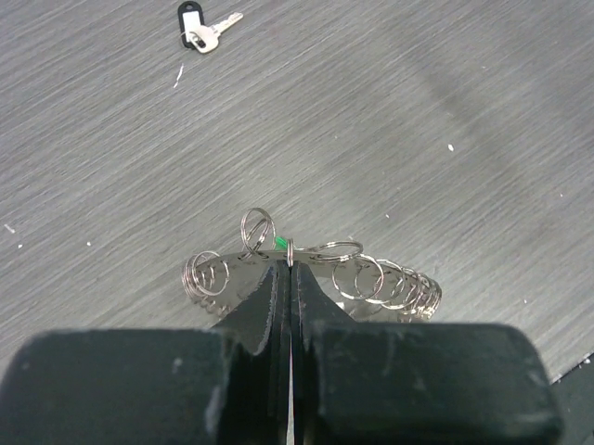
closer one? pixel (577, 402) / pixel (68, 365)
(A) pixel (68, 365) (B) pixel (577, 402)
A
Is distance camera to pixel (387, 255) smaller than 500mm?
(A) Yes (B) No
A
Which is at less depth: pixel (488, 336) or pixel (177, 215)?
(A) pixel (488, 336) (B) pixel (177, 215)
A
need distance pixel (387, 255) to pixel (577, 402)
(A) 300mm (B) 174mm
B
How much farther off is pixel (477, 170) than pixel (173, 339)?
(A) 403mm (B) 113mm (C) 264mm (D) 173mm
C
